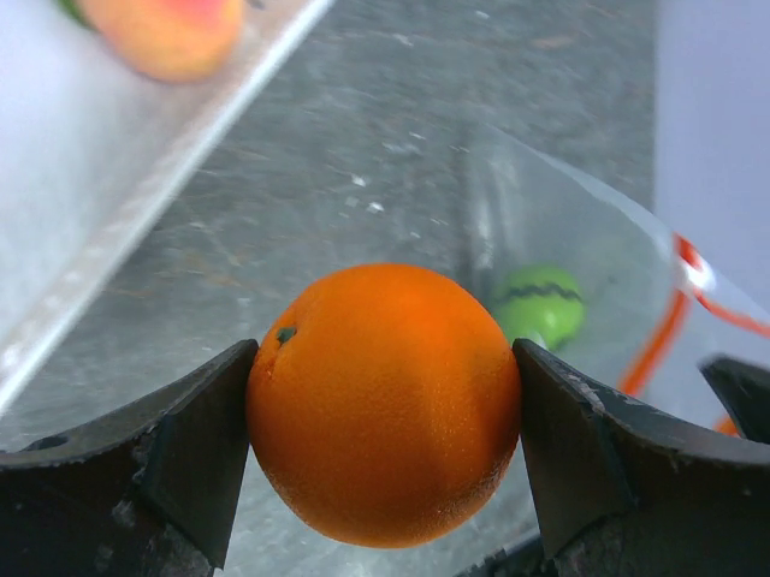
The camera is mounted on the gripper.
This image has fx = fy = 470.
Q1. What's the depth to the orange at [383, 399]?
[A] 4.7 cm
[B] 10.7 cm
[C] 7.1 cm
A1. B

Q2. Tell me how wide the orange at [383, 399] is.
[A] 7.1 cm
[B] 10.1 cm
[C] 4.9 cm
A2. A

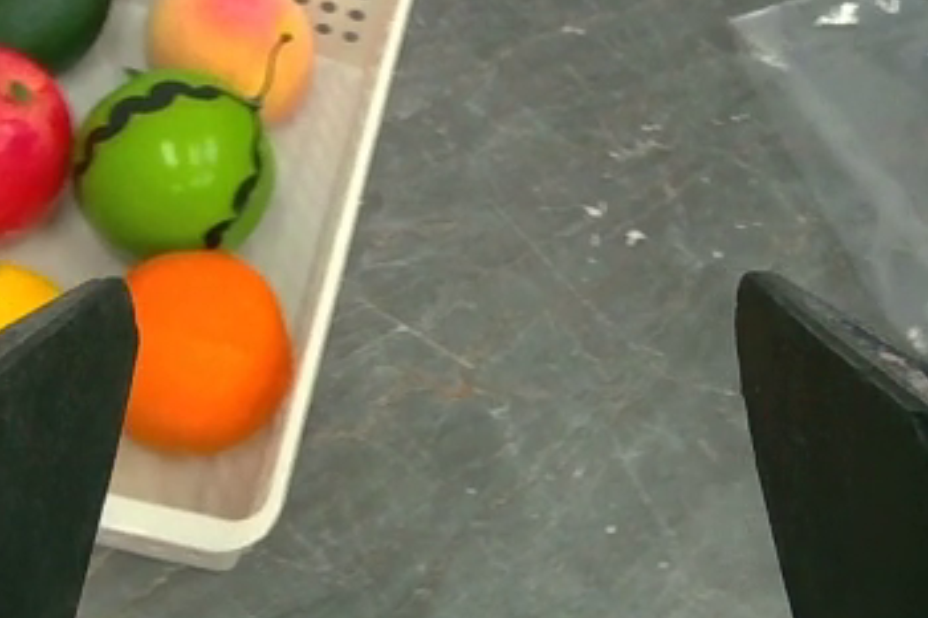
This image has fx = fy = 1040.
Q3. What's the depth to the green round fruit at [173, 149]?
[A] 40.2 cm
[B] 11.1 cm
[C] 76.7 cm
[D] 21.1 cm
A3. A

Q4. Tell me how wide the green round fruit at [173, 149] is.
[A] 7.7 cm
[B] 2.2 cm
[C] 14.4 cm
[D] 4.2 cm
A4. A

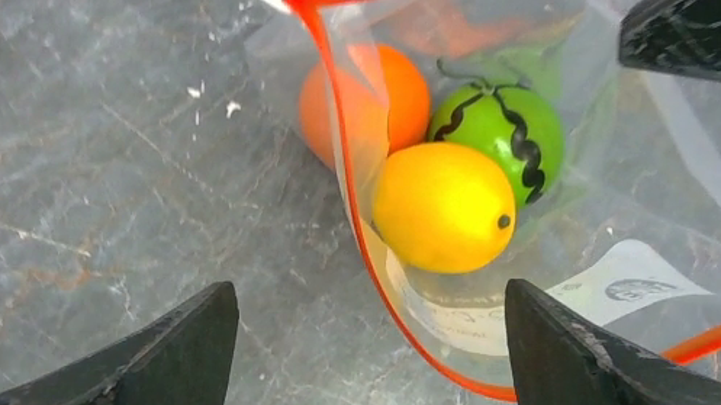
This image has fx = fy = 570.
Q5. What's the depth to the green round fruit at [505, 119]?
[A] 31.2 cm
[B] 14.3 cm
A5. A

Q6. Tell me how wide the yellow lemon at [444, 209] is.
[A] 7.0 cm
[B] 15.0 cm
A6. A

